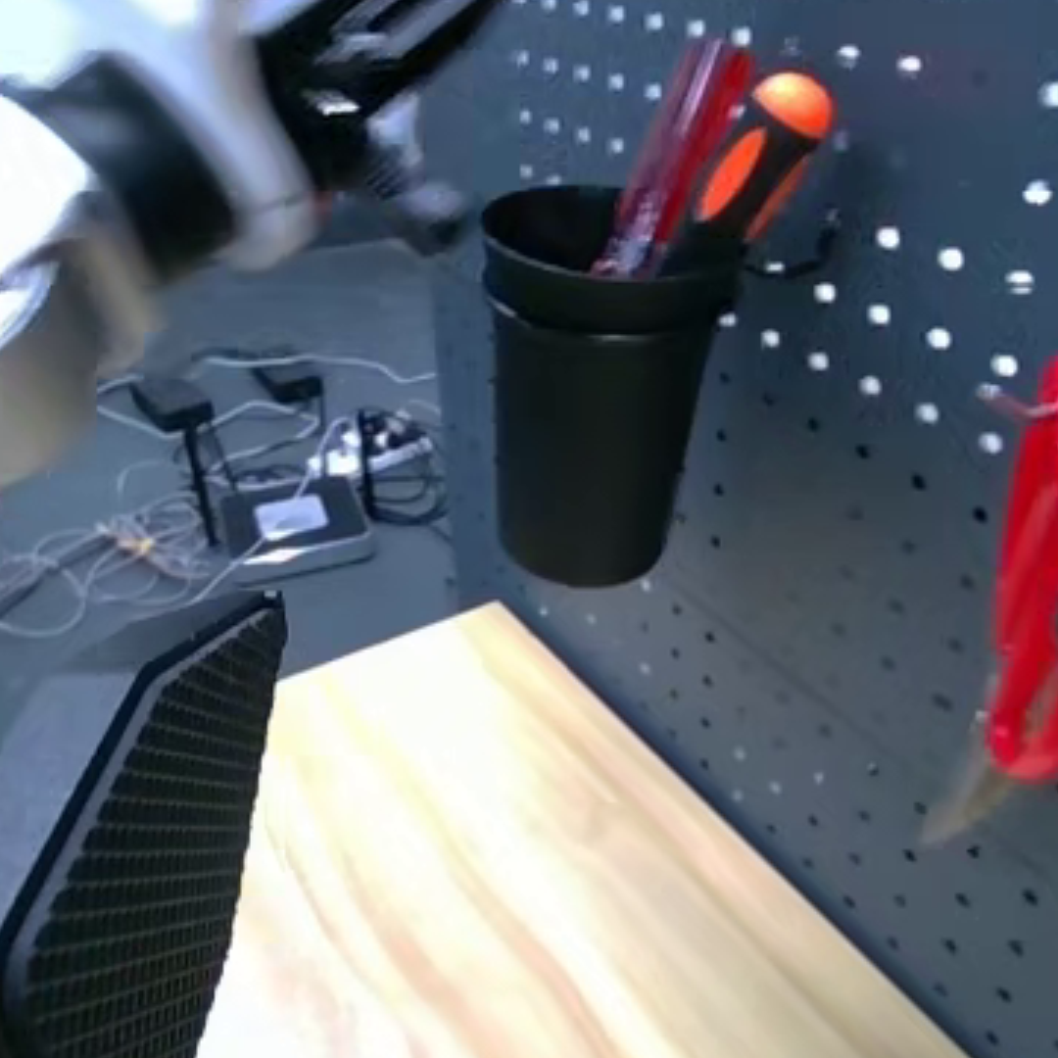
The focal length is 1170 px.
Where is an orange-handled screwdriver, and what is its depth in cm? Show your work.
Location: (786, 121)
Endpoints: (708, 263), (810, 77)
Apparent span = √((810 − 708)² + (263 − 77)²) = 212 px
Actual span ≈ 5.7 cm
Distance from the camera = focal length × actual span / apparent span = 1170 × 5.7 / 212 = 31.5 cm
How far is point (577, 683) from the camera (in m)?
0.622
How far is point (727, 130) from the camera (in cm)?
33.1
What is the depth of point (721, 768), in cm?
52.5
